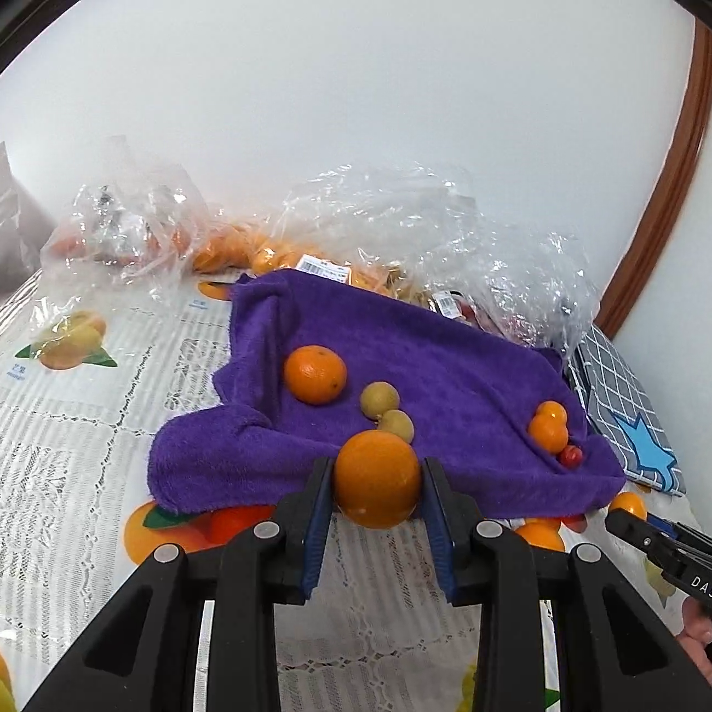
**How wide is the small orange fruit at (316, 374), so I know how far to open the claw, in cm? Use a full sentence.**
Side to side, the width of the small orange fruit at (316, 374) is about 4.1 cm.

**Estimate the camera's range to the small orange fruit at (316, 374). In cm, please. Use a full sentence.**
The small orange fruit at (316, 374) sits 20.9 cm from the camera.

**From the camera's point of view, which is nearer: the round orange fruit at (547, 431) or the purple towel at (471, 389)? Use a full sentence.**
Weighing the round orange fruit at (547, 431) against the purple towel at (471, 389) for camera distance, the nearer is the round orange fruit.

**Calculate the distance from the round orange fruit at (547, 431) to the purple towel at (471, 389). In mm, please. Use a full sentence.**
The actual distance between the round orange fruit at (547, 431) and the purple towel at (471, 389) is close to 86 mm.

